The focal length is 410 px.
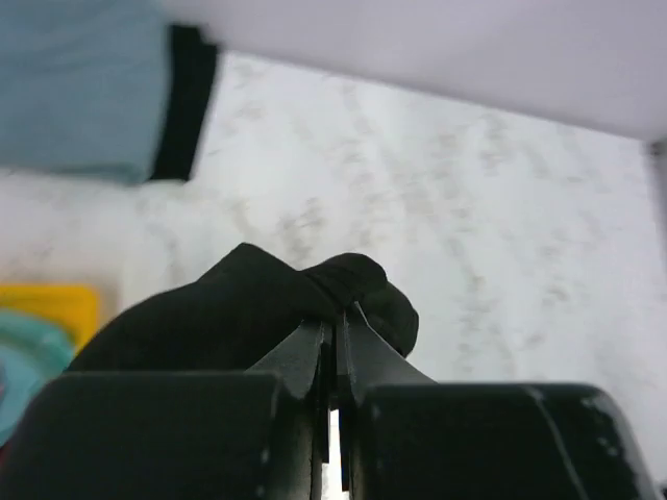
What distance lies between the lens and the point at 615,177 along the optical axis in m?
0.759

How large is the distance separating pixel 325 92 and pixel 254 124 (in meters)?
0.128

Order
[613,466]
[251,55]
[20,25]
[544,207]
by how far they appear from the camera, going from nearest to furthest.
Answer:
1. [613,466]
2. [20,25]
3. [251,55]
4. [544,207]

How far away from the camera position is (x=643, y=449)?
623mm

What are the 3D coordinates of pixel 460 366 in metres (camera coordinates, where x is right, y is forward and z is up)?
(0.172, 0.578, -0.163)

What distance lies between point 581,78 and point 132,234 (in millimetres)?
714

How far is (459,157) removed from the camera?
0.672 m

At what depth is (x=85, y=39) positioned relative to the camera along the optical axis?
48.8 centimetres

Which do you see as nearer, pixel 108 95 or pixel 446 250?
pixel 108 95

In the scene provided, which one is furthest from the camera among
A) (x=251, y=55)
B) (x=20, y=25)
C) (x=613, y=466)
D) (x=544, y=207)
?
(x=544, y=207)

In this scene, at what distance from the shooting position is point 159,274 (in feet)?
1.654

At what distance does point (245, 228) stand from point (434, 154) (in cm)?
32.6

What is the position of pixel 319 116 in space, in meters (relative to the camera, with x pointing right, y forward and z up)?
(-0.030, 0.621, 0.206)

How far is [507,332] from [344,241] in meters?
0.283

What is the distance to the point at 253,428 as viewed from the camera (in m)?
0.032

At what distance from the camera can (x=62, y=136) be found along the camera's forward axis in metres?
0.461

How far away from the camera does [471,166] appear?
67.5 centimetres

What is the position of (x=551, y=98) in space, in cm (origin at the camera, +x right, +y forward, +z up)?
(36.9, 70.3, 26.6)

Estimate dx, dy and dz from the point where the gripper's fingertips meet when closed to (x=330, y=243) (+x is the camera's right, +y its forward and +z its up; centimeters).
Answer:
(-1.0, 42.5, 3.0)

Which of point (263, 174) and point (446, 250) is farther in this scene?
point (446, 250)

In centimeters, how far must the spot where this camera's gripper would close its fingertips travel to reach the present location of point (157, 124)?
45.6

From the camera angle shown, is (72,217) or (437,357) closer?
(72,217)

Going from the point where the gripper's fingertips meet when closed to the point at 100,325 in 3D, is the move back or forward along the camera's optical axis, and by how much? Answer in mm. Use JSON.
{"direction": "forward", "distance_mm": 325}

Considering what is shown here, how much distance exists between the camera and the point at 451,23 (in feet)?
1.829

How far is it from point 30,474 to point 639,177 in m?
0.971

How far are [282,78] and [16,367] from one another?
19.59 inches

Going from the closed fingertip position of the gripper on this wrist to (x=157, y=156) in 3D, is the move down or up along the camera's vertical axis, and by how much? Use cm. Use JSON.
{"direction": "up", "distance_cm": 14.0}
